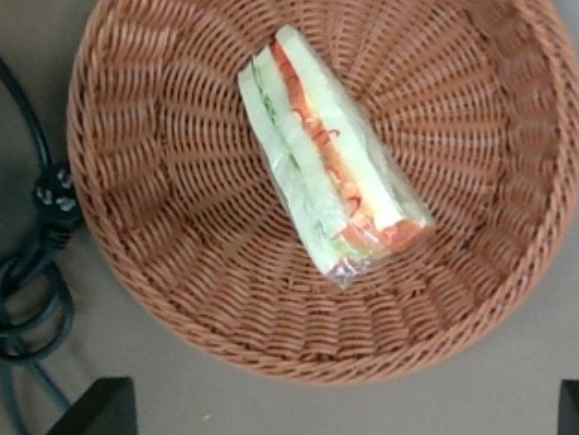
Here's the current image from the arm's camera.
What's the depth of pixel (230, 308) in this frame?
46.3 centimetres
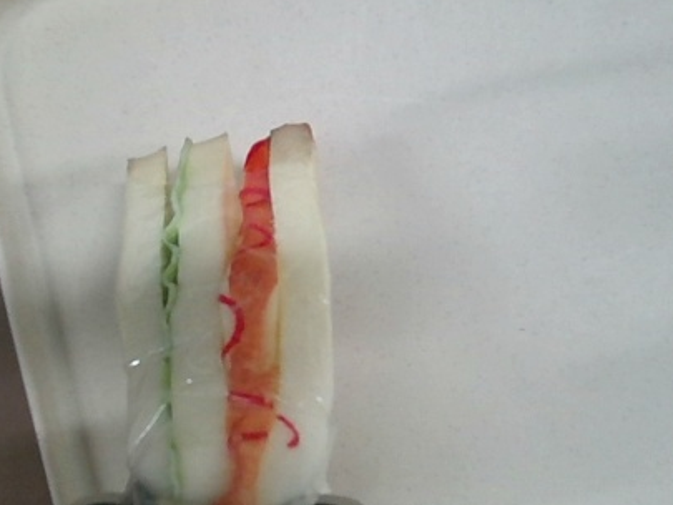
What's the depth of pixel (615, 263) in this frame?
22.3 centimetres
